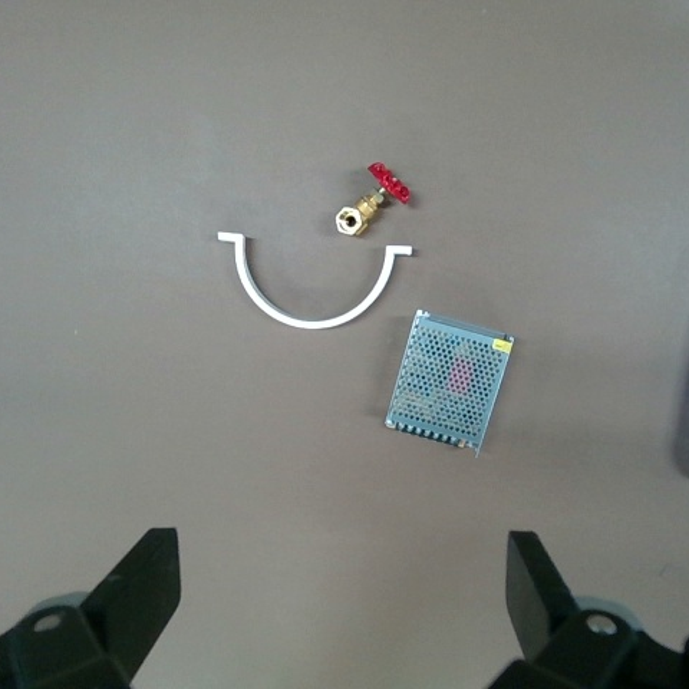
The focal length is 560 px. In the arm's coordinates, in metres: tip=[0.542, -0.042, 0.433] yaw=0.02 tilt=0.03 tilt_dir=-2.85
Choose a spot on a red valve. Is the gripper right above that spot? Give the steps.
Red valve: pixel (391, 183)
Going straight down, the gripper lands at: (379, 369)
Error right in the picture ≈ 0.016 m
Error up in the picture ≈ 0.187 m
Picture right, in the arm's axes = (cos(yaw), sin(yaw)) = (cos(0.02), sin(0.02)) = (1.000, 0.020)
Picture up, in the arm's axes = (-sin(yaw), cos(yaw)) = (-0.020, 1.000)
Move = error right × picture right + error up × picture up = 0.016 × (1.000, 0.020) + 0.187 × (-0.020, 1.000) = (0.012, 0.187) m
New position = tip + move = (0.542, -0.042) + (0.012, 0.187) = (0.554, 0.145) m
Length of the move = √(0.012² + 0.187²) = 0.187 m
Lined up (within 0.02 m)? 0.187 ≥ 0.02, so no
